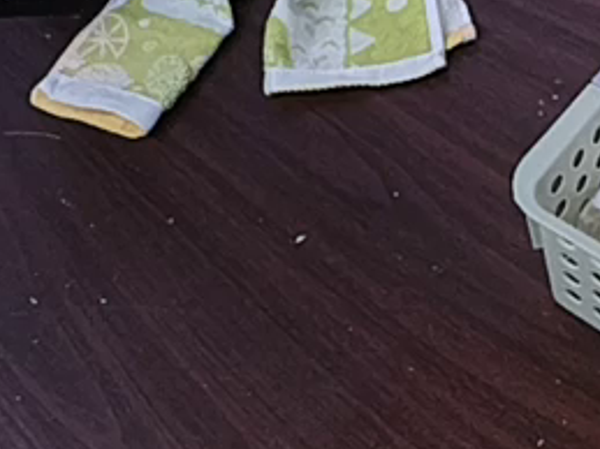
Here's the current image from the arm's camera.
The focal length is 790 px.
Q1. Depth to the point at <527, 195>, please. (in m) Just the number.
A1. 0.274

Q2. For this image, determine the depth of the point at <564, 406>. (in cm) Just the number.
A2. 30.9

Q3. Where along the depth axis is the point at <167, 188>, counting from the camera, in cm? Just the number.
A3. 44.8

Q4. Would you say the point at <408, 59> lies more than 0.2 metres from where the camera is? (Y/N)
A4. Y

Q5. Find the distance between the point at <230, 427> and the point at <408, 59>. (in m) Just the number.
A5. 0.227

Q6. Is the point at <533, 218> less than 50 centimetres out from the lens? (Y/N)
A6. Y

